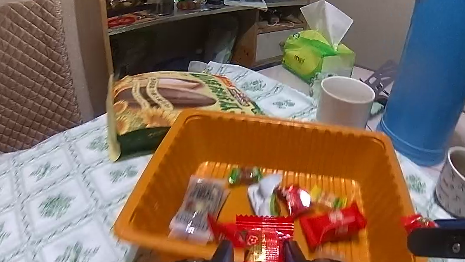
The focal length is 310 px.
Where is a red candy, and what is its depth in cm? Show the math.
Location: (345, 223)
Edges: (304, 234), (362, 214)
Size in pixels = sqrt((362 - 304)^2 + (234 - 214)^2) = 61 px
Actual size: about 6.6 cm
Depth = focal length * actual size / size in pixels = 310 * 6.6 / 61 = 33.5 cm
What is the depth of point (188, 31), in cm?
129.6
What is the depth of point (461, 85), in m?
0.365
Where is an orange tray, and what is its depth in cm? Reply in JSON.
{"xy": [352, 163], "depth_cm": 39.1}
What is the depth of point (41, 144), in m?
0.413
